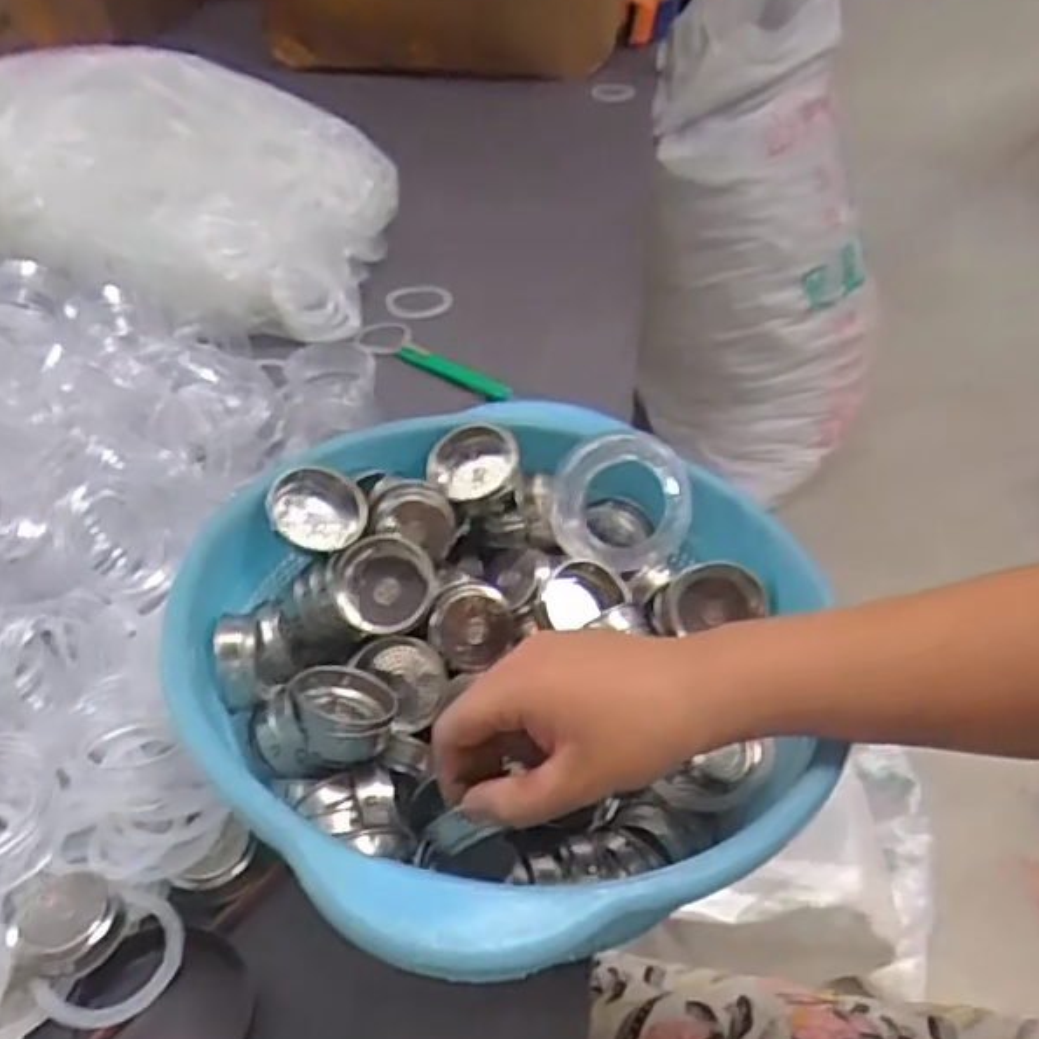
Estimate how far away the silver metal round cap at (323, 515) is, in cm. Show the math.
Opposite edges: (265, 510), (368, 510)
Actual span ≈ 4.9 cm
Span in pixels = 368 - 265 = 103 px
Focal length ≈ 980 px
Distance = focal length * actual span / span in pixels = 980 * 4.9 / 103 = 46.6 cm
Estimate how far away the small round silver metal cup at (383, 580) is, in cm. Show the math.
Opposite edges: (326, 586), (440, 586)
Actual span ≈ 5.3 cm
Span in pixels = 440 - 326 = 114 px
Distance = focal length * actual span / span in pixels = 980 * 5.3 / 114 = 45.6 cm
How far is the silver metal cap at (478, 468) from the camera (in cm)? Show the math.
Opposite edges: (426, 464), (520, 464)
Actual span ≈ 4.8 cm
Span in pixels = 520 - 426 = 94 px
Distance = focal length * actual span / span in pixels = 980 * 4.8 / 94 = 50.0 cm
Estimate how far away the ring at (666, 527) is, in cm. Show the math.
Opposite edges: (623, 430), (623, 577)
Actual span ≈ 7.3 cm
Span in pixels = 577 - 430 = 147 px
Distance = focal length * actual span / span in pixels = 980 * 7.3 / 147 = 48.7 cm
